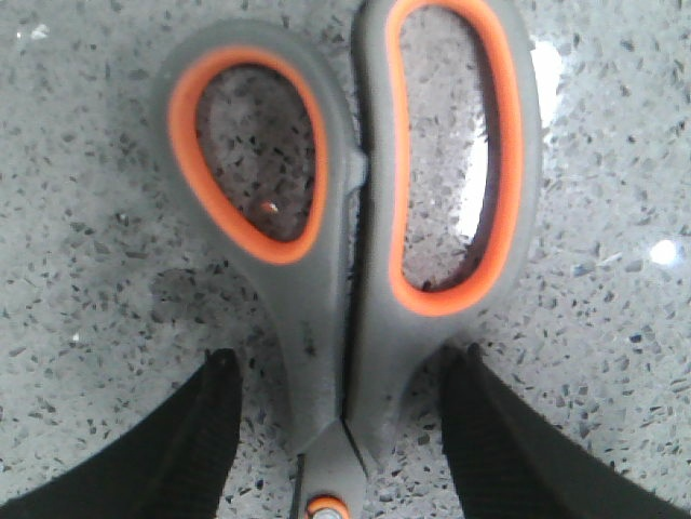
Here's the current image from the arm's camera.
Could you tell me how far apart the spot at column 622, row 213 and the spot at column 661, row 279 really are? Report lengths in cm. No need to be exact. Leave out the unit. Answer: 2
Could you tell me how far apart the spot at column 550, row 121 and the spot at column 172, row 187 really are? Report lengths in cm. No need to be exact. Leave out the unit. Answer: 8
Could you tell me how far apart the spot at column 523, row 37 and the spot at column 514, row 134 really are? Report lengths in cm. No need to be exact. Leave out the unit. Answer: 2
